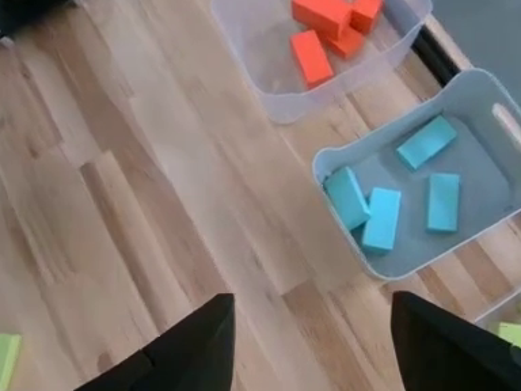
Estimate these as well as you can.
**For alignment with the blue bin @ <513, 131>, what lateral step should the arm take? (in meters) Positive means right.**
0.216

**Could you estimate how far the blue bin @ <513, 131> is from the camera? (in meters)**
0.420

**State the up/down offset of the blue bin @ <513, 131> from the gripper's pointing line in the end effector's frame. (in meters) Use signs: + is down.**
-0.002

